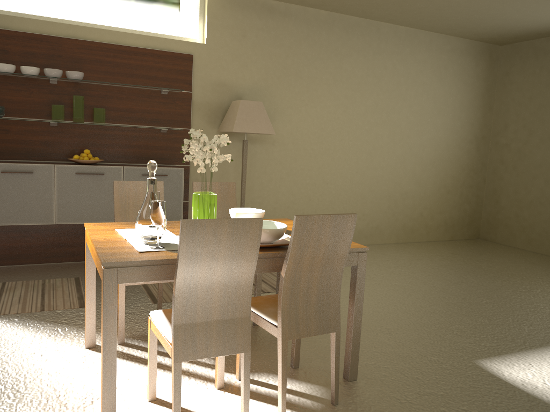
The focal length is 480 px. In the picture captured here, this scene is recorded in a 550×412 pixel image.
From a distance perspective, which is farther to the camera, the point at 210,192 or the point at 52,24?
the point at 52,24

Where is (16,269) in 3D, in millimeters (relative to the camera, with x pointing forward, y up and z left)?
(4602, -615, 2493)

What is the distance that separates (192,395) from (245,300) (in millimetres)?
740

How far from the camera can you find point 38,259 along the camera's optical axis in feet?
15.8

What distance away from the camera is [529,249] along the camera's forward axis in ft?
22.4

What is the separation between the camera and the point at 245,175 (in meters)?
5.35

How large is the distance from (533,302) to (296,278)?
3166 millimetres

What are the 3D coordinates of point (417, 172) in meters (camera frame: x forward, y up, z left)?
(6.86, 0.48, -2.05)

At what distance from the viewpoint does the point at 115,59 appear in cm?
486

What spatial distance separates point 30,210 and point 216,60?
8.23 feet

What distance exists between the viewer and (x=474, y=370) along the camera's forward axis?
9.75 feet

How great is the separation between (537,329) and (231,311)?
281 centimetres

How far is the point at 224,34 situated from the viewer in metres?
5.36

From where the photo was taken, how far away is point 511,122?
709 cm

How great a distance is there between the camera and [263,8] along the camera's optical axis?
5514 mm

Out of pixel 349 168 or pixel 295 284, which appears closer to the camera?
pixel 295 284

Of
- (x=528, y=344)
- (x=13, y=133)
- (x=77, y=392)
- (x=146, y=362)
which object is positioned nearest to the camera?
(x=77, y=392)

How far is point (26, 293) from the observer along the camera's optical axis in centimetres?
394

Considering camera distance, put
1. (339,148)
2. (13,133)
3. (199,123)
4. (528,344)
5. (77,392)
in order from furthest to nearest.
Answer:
(339,148) → (199,123) → (13,133) → (528,344) → (77,392)

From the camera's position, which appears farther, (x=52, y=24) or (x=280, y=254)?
(x=52, y=24)

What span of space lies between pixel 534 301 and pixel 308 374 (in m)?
2.80

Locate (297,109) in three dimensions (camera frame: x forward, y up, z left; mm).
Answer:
(5885, 1198, -275)

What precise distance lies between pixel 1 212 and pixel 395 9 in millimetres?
4789
